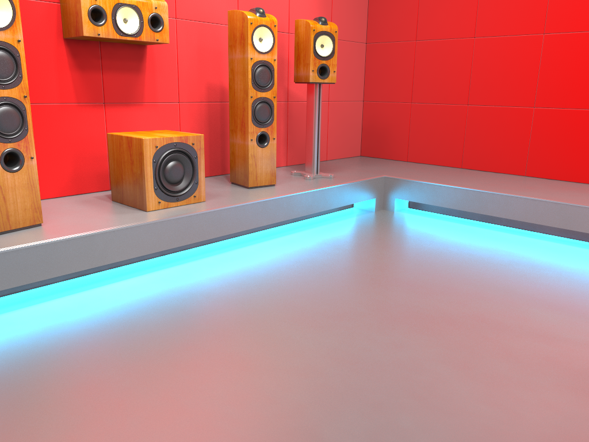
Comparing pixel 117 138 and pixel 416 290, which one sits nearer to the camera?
pixel 416 290

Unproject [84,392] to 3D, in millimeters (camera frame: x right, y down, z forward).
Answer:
(-599, 489, 1454)

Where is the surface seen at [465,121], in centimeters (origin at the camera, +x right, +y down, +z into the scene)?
(135, -79, 404)

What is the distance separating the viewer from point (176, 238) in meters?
2.45

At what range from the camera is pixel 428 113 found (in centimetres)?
424

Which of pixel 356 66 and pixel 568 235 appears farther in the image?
pixel 356 66

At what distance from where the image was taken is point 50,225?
7.35 ft

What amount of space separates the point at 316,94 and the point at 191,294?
71.8 inches

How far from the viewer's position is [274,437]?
1.28 m

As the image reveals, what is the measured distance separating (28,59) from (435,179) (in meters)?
2.59

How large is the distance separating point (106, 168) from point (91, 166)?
92 mm

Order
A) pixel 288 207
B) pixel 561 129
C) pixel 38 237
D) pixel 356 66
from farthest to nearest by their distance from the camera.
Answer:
1. pixel 356 66
2. pixel 561 129
3. pixel 288 207
4. pixel 38 237

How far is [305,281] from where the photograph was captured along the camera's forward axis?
2.33m

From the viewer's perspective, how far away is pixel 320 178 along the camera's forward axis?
3.54 metres

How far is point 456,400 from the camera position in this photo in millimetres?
1450

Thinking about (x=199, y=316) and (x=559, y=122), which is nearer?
(x=199, y=316)

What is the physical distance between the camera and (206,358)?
1.65 m

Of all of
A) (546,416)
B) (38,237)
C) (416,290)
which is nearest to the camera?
(546,416)

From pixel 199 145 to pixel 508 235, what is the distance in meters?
1.94

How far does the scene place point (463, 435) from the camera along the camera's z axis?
130cm

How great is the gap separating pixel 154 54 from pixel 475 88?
241cm

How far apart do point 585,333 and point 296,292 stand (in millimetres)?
1112

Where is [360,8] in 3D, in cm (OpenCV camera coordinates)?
(57, -182, 438)
